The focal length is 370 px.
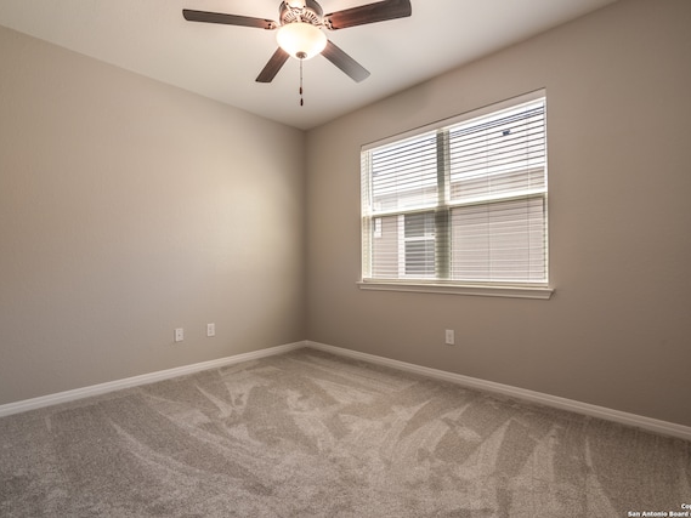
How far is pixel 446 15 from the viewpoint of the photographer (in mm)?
2421

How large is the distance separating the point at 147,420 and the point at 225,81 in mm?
2718

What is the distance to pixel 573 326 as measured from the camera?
2.48 meters

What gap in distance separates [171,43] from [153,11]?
316 millimetres

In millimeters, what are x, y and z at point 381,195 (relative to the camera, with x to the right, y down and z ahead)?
(361, -623, 3679)

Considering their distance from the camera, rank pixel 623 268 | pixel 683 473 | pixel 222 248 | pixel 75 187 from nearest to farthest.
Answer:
1. pixel 683 473
2. pixel 623 268
3. pixel 75 187
4. pixel 222 248

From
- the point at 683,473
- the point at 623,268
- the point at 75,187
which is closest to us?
the point at 683,473

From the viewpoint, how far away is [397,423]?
2.33m

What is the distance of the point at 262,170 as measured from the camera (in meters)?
3.95

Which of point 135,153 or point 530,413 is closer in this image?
point 530,413

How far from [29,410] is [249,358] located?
1.72 m

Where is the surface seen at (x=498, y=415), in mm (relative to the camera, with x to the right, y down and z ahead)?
(995, 1018, 2426)

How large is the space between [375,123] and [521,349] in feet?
7.91

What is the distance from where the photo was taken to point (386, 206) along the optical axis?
3645mm

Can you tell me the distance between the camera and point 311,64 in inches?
116

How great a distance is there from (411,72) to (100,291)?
3045 mm

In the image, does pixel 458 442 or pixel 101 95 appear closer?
pixel 458 442

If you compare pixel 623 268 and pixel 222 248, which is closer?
pixel 623 268

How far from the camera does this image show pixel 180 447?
2.07m

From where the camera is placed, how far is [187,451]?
202 centimetres

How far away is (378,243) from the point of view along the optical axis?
3.72m

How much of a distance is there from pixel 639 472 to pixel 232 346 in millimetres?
3155

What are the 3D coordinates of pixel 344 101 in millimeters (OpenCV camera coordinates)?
(-11, -1530, 3613)
